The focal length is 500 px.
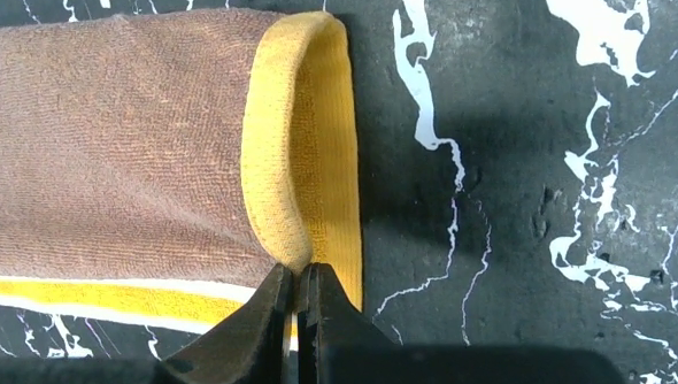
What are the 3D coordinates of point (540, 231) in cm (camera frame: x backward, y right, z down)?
(-16.5, 6.6, 1.3)

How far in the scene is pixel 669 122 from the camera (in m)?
0.143

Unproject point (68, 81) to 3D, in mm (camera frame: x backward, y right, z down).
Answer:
(-183, -100, -41)

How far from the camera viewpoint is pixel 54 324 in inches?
10.46

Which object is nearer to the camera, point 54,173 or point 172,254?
point 172,254

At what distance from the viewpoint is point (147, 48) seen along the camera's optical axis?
170mm

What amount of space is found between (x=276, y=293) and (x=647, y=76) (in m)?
0.118

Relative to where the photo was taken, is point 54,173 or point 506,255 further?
point 54,173

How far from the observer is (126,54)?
0.566ft

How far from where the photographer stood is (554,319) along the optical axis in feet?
0.562

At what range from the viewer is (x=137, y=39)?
172mm

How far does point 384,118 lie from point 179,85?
0.226 feet

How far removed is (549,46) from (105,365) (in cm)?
14.9

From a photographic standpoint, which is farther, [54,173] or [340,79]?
[54,173]

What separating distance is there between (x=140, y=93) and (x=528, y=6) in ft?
0.414

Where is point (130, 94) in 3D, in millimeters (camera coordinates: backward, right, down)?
(-172, -72, -34)

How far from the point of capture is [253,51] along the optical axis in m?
0.156

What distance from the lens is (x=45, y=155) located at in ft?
0.629

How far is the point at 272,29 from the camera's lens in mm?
150

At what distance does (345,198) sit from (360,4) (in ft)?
0.211

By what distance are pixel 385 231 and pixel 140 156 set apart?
9.1 centimetres
